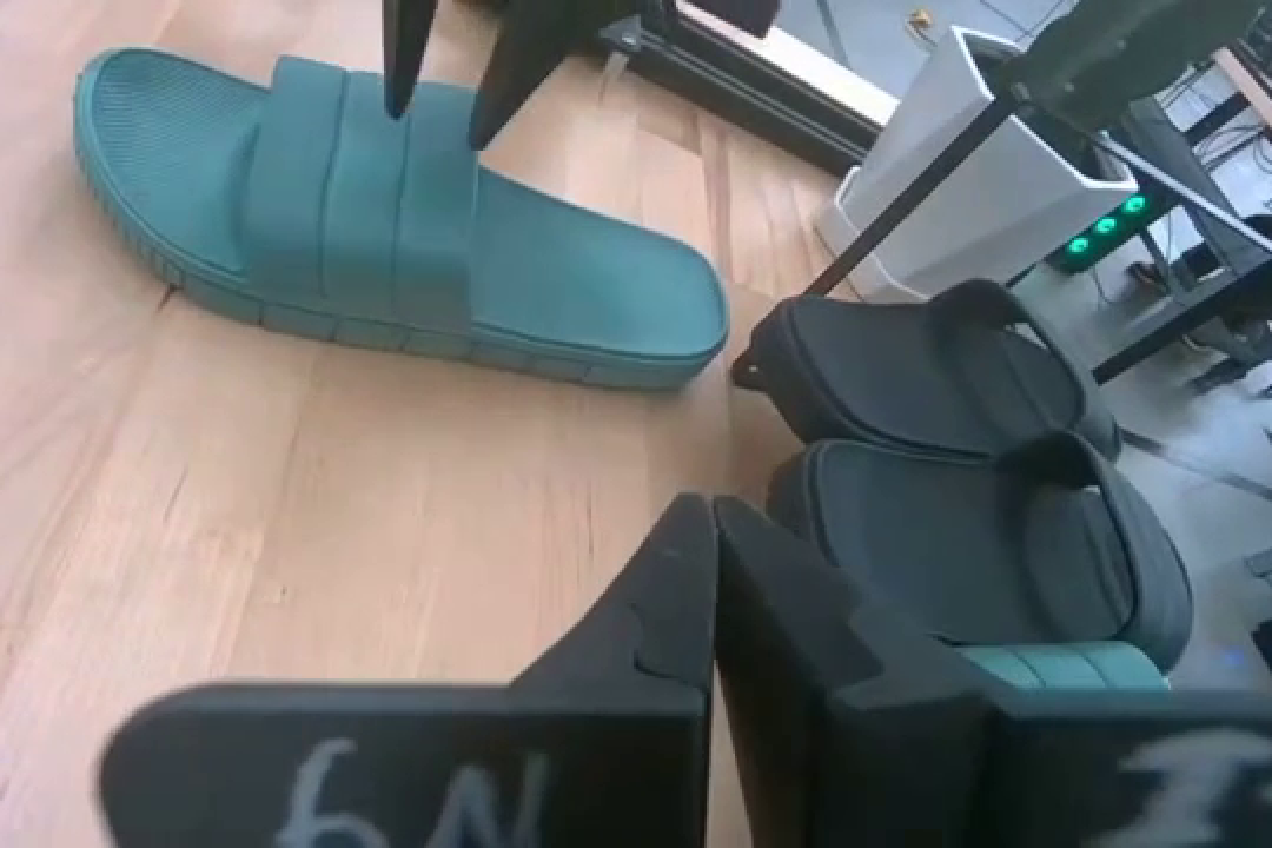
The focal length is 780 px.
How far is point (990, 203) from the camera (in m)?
0.434
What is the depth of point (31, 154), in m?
0.261
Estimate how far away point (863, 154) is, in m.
0.566
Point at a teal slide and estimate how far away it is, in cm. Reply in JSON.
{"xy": [571, 281], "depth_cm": 32.6}
